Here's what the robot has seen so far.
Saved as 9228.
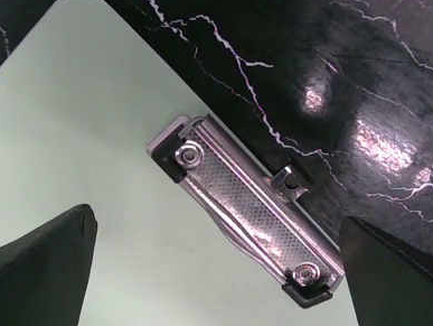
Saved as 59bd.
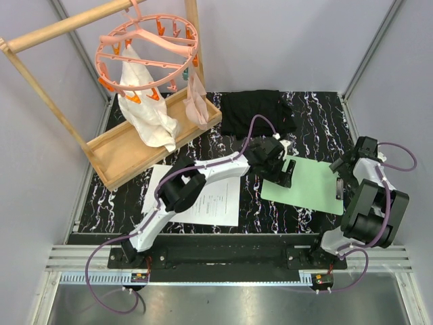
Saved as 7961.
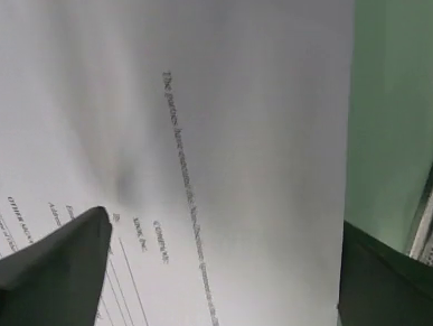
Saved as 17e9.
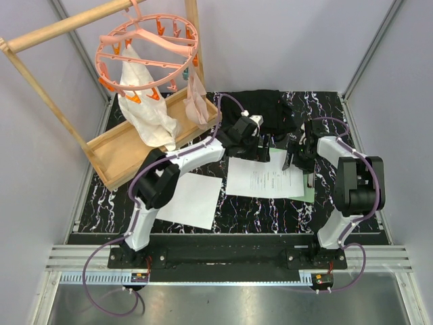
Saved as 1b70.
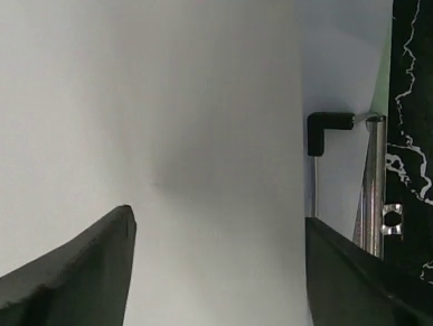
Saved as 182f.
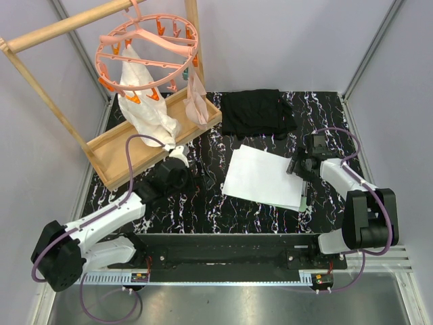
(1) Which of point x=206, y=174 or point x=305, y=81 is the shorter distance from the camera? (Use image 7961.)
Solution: point x=305, y=81
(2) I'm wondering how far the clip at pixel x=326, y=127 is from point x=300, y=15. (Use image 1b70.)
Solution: 4.0 centimetres
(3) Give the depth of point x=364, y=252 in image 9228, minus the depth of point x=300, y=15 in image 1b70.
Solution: -2.3 centimetres
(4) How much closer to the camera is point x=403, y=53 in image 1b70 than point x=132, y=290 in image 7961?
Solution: 5.7 centimetres
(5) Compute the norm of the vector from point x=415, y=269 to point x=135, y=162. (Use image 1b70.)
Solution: 12.5 centimetres
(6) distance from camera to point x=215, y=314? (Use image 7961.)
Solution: 20.3 centimetres
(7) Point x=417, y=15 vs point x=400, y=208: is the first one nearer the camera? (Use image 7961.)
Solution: yes
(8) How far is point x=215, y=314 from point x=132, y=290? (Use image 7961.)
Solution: 4.1 centimetres
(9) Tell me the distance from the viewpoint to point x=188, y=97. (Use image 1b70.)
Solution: 16.8 centimetres
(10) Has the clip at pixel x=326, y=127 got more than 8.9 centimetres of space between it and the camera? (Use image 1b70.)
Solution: yes
